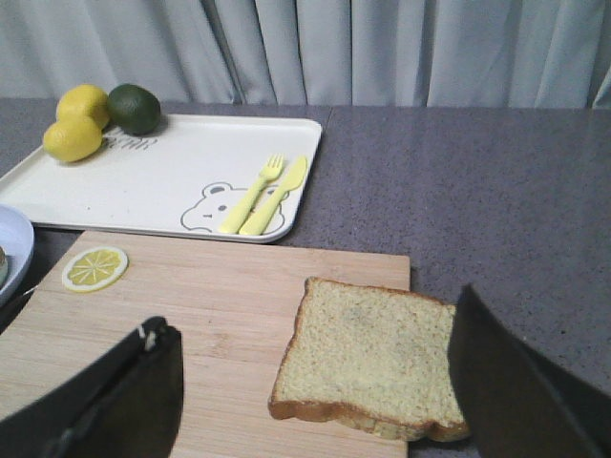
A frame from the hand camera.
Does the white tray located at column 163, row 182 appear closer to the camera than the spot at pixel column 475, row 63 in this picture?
yes
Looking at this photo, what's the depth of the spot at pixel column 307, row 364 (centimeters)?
around 33.2 cm
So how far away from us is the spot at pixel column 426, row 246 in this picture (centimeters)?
around 46.5 cm
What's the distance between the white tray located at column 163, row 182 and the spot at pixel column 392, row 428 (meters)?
around 0.403 m
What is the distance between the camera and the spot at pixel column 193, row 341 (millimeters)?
around 372 mm
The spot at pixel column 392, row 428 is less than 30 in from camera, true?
yes
